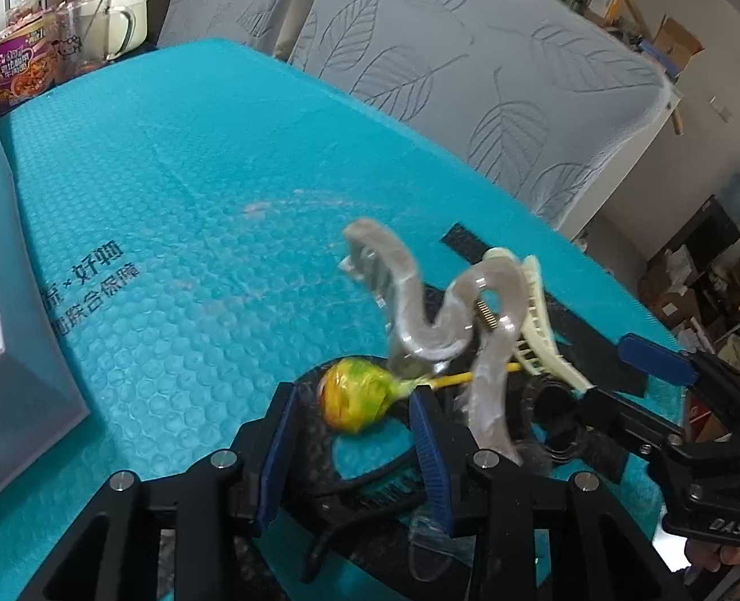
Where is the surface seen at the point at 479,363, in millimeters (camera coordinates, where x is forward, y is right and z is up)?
(120, 39, -22)

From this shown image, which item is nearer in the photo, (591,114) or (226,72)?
(226,72)

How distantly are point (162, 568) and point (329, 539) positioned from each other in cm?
6.3

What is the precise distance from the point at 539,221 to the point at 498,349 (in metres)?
0.159

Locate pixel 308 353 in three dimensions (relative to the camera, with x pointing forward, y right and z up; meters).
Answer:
(0.142, -0.026, -0.022)

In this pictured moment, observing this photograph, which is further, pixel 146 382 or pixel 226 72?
pixel 226 72

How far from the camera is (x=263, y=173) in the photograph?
0.195m

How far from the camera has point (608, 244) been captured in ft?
5.671

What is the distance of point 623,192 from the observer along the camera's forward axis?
170.1 cm

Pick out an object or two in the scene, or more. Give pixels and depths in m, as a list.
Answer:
- teal bubble-textured table mat (216, 214): 0.169 m
- lollipop (355, 395): 0.115 m

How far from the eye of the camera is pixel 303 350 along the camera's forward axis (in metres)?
0.143

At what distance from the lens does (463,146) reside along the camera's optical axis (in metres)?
0.347

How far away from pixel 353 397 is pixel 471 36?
398 mm

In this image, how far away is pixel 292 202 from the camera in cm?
18.8

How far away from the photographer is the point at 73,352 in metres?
0.109

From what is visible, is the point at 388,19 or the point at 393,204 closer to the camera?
the point at 393,204

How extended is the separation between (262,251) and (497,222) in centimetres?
15.5

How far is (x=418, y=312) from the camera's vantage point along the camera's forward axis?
12.7 centimetres
